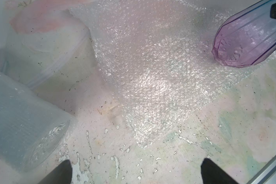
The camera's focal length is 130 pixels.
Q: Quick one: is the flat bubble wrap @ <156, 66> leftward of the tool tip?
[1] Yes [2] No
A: [2] No
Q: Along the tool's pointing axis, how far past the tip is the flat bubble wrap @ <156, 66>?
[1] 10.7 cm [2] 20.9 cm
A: [2] 20.9 cm
